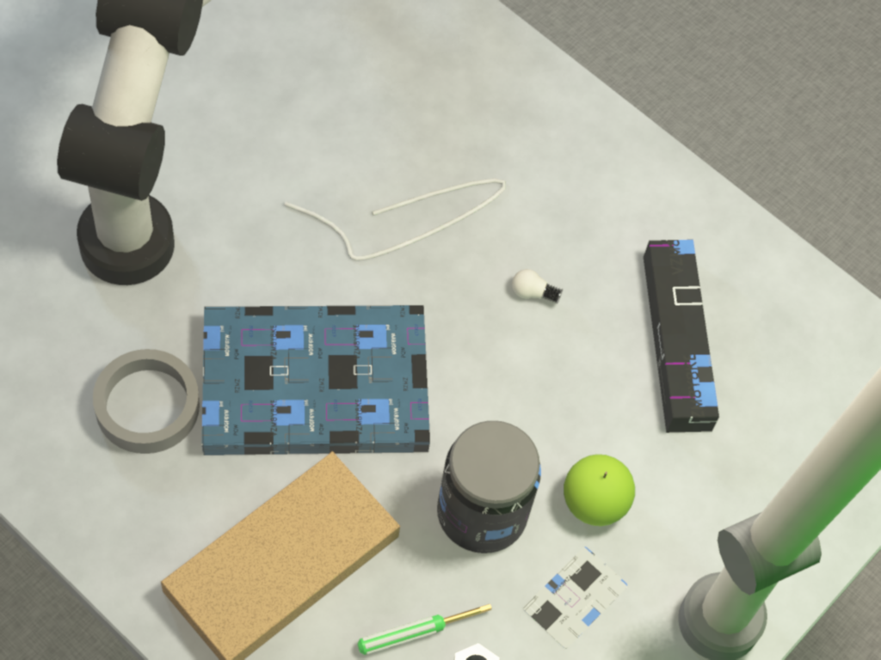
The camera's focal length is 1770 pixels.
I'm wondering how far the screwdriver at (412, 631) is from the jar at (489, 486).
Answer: My estimate is 15 cm.
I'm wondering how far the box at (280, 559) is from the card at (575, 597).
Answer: My estimate is 27 cm.
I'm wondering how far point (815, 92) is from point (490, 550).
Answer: My estimate is 159 cm.
